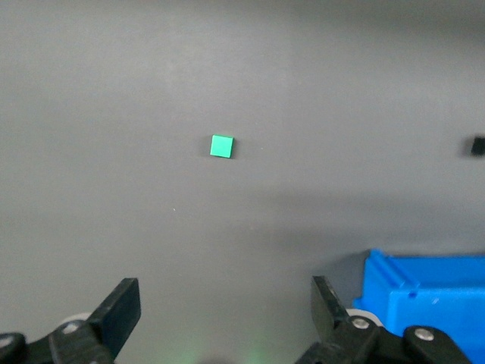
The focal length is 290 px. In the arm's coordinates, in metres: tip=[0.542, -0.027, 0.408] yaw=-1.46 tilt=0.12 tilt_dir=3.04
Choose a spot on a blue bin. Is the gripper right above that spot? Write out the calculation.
Blue bin: at (424, 292)
Going straight down, the gripper lands at: (244, 174)
Offset right in the image ~ 0.281 m
Offset up in the image ~ -0.167 m
Image right, in the arm's axes = (cos(yaw), sin(yaw)) = (cos(-1.46), sin(-1.46)) = (0.111, -0.994)
Image up, in the arm's axes = (-sin(yaw), cos(yaw)) = (0.994, 0.111)
Move = offset right * image right + offset up * image up = 0.281 * (0.111, -0.994) + (-0.167) * (0.994, 0.111) = (-0.135, -0.298) m
Goal = tip + move = (0.542, -0.027) + (-0.135, -0.298) = (0.407, -0.325) m
Length of the move = sqrt((-0.135)**2 + (-0.298)**2) = 0.327 m
Lined up (within 0.02 m)? 0.327 >= 0.02, so no
